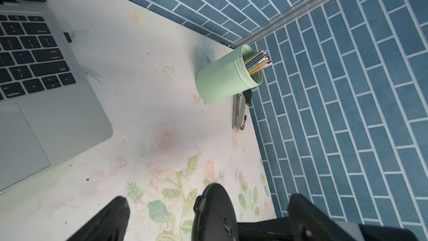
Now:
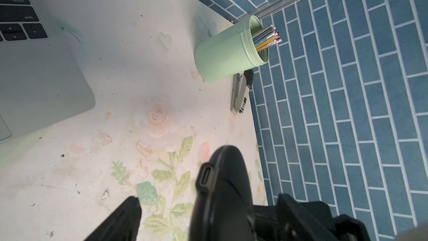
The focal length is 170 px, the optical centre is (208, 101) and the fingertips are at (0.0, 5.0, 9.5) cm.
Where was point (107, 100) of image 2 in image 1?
[122, 128]
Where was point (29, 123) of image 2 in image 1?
[62, 154]
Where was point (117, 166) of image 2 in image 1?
[131, 186]
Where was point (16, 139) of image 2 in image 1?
[53, 168]
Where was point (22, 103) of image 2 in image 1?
[58, 137]
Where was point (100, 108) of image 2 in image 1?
[117, 136]
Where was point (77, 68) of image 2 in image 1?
[98, 104]
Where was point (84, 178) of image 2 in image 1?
[104, 199]
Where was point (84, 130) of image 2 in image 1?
[104, 156]
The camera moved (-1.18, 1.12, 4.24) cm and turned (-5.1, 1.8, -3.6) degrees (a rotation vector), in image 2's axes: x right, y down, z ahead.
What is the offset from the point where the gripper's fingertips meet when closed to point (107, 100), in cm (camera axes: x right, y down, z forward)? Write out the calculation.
Match in image 1: (122, 128)
Lens distortion: small
Corrected for the turn = (122, 128) rotated by (5.1, -1.8, 3.6) degrees = (115, 107)
Parallax in x = 115 - 107 = 8 px, too small to triangulate
Depth ~ 25.7 cm
Right of the camera = (x - centre x) * depth / focal length = (107 - 208) * 25.7 / 170 = -15.3 cm
Down from the camera = (y - centre y) * depth / focal length = (100 - 101) * 25.7 / 170 = -0.2 cm
From the fingertips = (right, down, depth) - fingertips = (-15.3, -0.2, 25.7) - (0.0, 5.0, 9.5) = (-15.3, -5.2, 16.2) cm
Between the fingers? no
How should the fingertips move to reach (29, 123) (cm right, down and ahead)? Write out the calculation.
Match in image 1: (62, 154)
Lens distortion: small
Corrected for the turn = (62, 154) rotated by (5.1, -1.8, 3.6) degrees = (53, 130)
Parallax in x = 53 - 29 = 24 px
Pixels from centre = 53 - 208 = -155 px
Depth = (focal length * move right - pixels from centre * move ahead) / parallax = (170 * (-1.18) - (-155) * 4.24) / 24 = (-200.6 - (-657.2)) / 24 = 456.6 / 24 = 19.0 cm
Right of the camera ~ -20.1 cm
Down from the camera ~ 2.3 cm
From the fingertips = (right, down, depth) - fingertips = (-20.1, 2.3, 19.0) - (0.0, 5.0, 9.5) = (-20.1, -2.7, 9.5) cm
Between the fingers? no
